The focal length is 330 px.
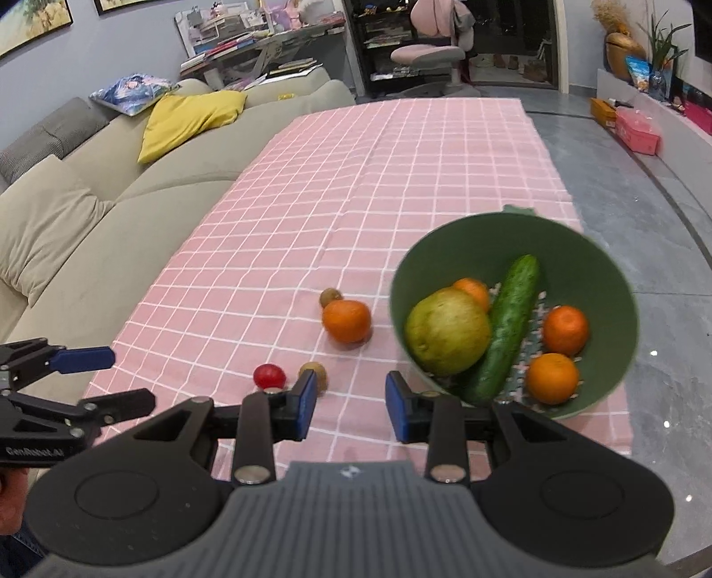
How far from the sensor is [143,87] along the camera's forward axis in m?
1.033

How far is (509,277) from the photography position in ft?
0.904

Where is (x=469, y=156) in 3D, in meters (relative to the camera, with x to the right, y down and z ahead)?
(0.209, -0.252, 0.524)

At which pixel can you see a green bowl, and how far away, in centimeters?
[614, 284], 20.7 centimeters

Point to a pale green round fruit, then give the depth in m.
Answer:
(447, 337), 0.208 m

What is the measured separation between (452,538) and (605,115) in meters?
2.320

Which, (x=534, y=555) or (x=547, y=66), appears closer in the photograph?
(x=534, y=555)

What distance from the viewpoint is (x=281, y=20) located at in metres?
1.807

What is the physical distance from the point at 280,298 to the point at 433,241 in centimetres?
19.3

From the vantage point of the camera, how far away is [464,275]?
307 mm

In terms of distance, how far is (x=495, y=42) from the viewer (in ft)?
8.407

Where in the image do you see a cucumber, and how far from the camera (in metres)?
(503, 329), 0.245 metres

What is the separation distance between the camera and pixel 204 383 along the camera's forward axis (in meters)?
0.325

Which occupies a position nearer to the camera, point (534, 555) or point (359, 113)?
point (534, 555)

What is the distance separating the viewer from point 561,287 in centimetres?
27.0

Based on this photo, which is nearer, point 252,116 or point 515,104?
point 515,104

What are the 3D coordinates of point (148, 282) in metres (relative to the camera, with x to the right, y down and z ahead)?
(-0.357, -0.029, 0.511)

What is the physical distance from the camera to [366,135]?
2.197ft

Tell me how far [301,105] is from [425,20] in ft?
4.460

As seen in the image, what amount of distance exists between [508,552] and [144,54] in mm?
2113
